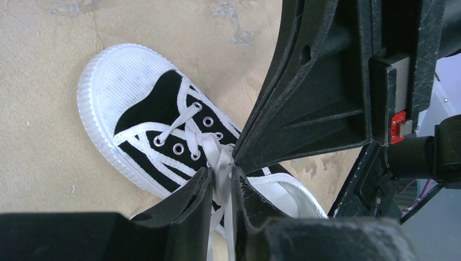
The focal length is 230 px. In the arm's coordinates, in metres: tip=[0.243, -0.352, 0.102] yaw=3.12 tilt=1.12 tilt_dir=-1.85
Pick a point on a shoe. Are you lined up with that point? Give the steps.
Shoe: pixel (149, 116)
Spot straight below the gripper: (218, 172)
Gap right in the picture ≈ -0.040 m
Gap up in the picture ≈ 0.043 m
Picture right, in the arm's axes = (cos(yaw), sin(yaw)) = (cos(3.12), sin(3.12)) = (-1.000, 0.022)
Picture up, in the arm's axes = (-sin(yaw), cos(yaw)) = (-0.022, -1.000)
Move = gap right · picture right + gap up · picture up = -0.040 · (-1.000, 0.022) + 0.043 · (-0.022, -1.000) = (0.039, -0.044) m
Target = tip + move = (0.243, -0.352) + (0.039, -0.044) = (0.282, -0.396) m
Distance to move = √(0.039² + (-0.044)²) = 0.059 m
Lined up (within 0.02 m)? 0.059 ≥ 0.02, so no
